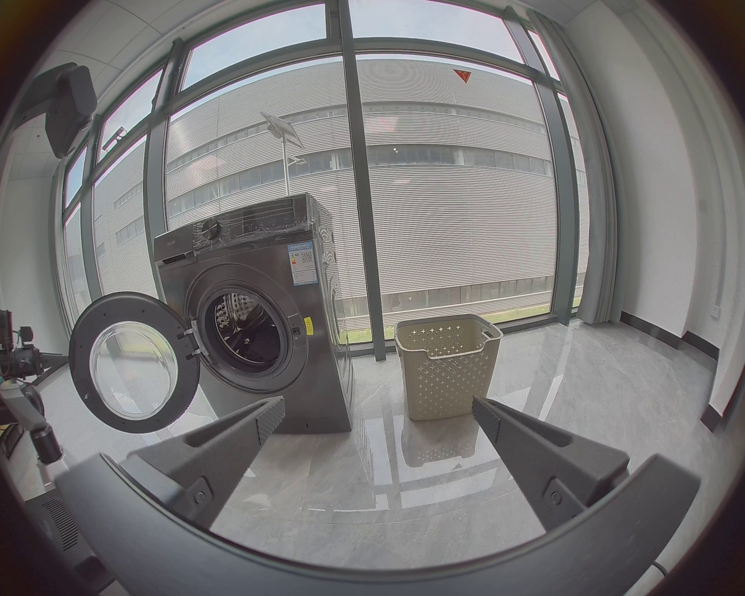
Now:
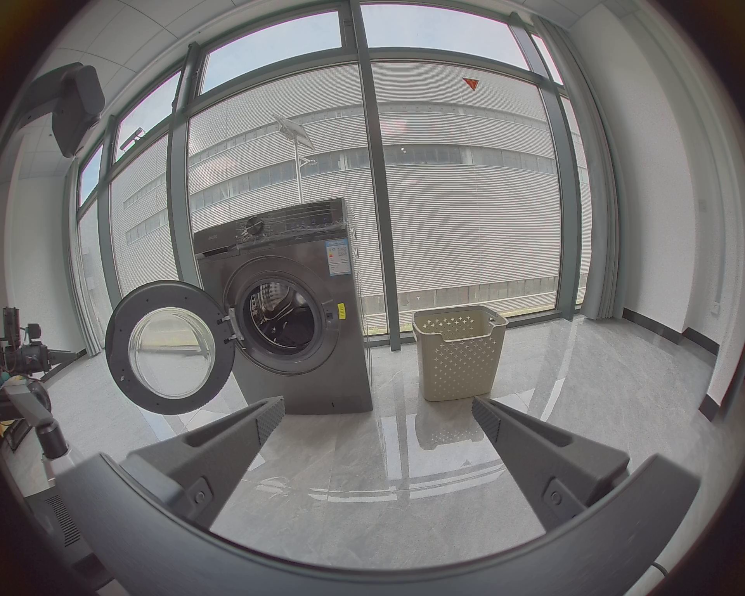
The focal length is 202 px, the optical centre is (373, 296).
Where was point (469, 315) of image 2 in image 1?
[459, 325]
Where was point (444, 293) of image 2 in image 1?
[432, 298]
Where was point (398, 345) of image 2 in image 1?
[383, 355]
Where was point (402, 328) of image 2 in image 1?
[388, 335]
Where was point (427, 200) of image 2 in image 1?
[414, 197]
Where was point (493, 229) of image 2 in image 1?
[485, 230]
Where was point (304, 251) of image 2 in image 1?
[264, 257]
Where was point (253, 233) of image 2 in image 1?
[209, 237]
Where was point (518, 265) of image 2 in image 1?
[512, 267]
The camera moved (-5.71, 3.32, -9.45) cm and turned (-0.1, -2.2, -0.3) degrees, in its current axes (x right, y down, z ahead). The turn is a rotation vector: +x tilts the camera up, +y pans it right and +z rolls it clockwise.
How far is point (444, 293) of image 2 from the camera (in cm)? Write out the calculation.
In image 1: (432, 298)
Lens distortion: small
Corrected for the turn = (432, 298) rotated by (0.1, 2.2, 0.3) degrees = (441, 298)
Disparity in y = 298 − 293 = 5 px, too small to triangulate
Depth by eye ≈ 131.4 cm
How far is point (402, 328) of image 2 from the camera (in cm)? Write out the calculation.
In image 1: (388, 335)
Lens distortion: small
Corrected for the turn = (388, 335) rotated by (0.1, 2.2, 0.3) degrees = (396, 335)
Disparity in y = 335 − 328 = 7 px, too small to triangulate
Depth by eye ≈ 135.2 cm
